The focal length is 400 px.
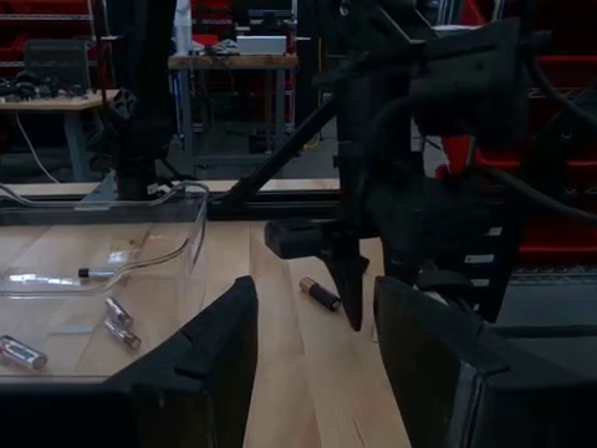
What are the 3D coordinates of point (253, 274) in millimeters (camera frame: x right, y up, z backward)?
(-51, -56, -448)

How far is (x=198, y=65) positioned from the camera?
2.283 m

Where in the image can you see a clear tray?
(72, 243)

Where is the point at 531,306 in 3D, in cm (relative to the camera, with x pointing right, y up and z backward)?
(98.6, -35.1, -175.7)

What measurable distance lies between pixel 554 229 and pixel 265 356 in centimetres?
171.9

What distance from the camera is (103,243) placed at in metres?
0.504

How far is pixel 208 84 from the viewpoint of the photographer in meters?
3.362

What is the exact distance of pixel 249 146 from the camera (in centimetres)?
315.2

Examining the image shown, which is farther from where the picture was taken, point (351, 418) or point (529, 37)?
point (351, 418)

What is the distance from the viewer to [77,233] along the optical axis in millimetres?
528

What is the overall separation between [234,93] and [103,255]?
3.227 metres

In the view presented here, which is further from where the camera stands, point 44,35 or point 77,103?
point 44,35

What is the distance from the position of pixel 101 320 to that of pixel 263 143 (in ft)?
10.135

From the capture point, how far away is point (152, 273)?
0.442 metres

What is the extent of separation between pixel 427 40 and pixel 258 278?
279mm

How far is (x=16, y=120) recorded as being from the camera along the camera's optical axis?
8.275ft

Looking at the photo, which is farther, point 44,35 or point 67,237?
point 44,35

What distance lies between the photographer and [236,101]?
3.507 meters
